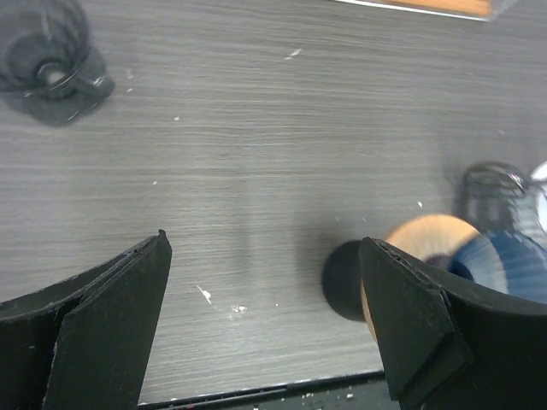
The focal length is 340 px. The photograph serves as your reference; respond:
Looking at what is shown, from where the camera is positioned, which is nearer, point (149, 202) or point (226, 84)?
point (149, 202)

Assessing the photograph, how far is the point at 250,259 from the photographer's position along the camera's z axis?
0.358 meters

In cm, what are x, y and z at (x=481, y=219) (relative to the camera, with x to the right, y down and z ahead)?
(24.4, 1.6, 39.1)

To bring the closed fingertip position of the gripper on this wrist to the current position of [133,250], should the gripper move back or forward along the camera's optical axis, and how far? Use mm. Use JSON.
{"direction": "back", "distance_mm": 28}

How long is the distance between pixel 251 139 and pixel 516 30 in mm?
438

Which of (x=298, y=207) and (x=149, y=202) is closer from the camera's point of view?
(x=149, y=202)

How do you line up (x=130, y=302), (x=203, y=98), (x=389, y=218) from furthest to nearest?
1. (x=389, y=218)
2. (x=203, y=98)
3. (x=130, y=302)

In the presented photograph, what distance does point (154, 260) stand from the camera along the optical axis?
0.128 metres

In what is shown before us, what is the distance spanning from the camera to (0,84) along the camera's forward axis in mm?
263

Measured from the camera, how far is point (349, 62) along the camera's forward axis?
414 mm

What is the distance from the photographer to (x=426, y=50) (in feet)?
1.456

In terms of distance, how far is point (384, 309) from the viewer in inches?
4.73

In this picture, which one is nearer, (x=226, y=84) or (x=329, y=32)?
(x=226, y=84)

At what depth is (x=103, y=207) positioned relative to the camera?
329mm

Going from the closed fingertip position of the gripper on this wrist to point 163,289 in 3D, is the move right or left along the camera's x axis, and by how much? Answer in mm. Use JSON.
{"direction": "left", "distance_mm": 43}

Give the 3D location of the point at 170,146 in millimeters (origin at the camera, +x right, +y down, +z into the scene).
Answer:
(-109, -63, 351)

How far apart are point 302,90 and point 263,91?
48 mm

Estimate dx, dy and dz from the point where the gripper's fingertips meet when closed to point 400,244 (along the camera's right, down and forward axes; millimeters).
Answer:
(94, 9, 90)

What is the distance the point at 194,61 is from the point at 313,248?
0.246m

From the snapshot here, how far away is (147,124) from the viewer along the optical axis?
0.348 meters

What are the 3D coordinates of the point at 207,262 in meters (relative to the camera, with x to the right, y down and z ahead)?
(-0.069, 0.058, 0.347)

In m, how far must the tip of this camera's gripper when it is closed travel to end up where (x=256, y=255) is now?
0.213

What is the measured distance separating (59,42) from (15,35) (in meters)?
0.032

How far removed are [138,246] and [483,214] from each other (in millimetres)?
396

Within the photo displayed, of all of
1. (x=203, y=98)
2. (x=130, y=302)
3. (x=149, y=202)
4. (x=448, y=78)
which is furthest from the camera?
(x=448, y=78)

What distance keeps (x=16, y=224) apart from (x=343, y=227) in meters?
0.329

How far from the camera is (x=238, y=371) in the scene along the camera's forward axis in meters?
0.341
